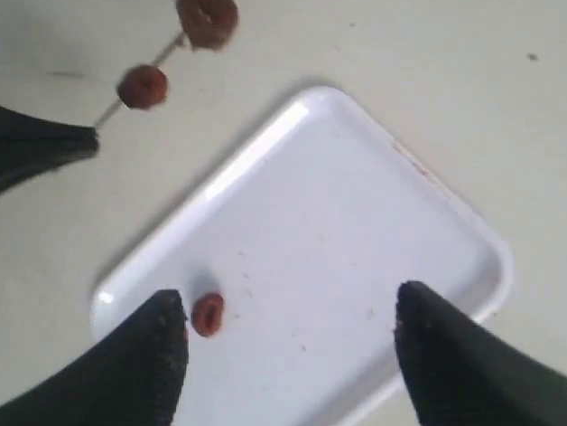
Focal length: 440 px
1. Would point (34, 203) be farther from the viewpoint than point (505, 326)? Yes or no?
Yes
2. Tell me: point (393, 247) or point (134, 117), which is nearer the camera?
It looks like point (393, 247) is nearer.
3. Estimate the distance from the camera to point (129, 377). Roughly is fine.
It's roughly 84 mm from the lens.
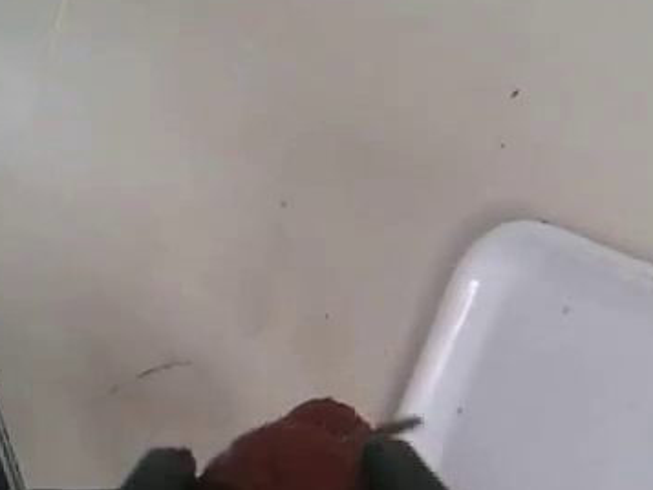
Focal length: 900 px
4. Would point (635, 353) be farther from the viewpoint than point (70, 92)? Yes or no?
No
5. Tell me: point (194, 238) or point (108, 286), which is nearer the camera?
It looks like point (194, 238) is nearer.
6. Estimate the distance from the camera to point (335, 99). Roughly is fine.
It's roughly 427 mm from the lens.
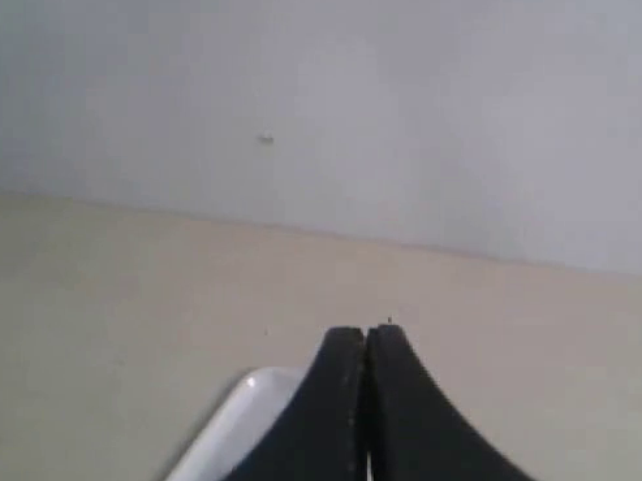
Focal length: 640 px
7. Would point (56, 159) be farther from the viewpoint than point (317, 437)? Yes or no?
Yes
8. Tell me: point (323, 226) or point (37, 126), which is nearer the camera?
It looks like point (323, 226) is nearer.
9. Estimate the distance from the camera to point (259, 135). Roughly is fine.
It's roughly 697 mm from the lens.
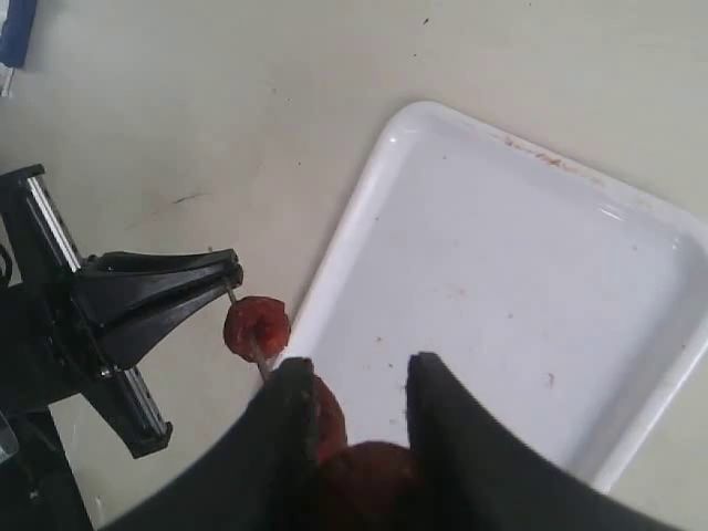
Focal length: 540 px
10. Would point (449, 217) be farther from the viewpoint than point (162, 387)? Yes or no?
No
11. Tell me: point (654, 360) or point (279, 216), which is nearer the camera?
It looks like point (654, 360) is nearer.
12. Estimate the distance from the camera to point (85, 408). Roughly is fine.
It's roughly 598 mm from the lens.
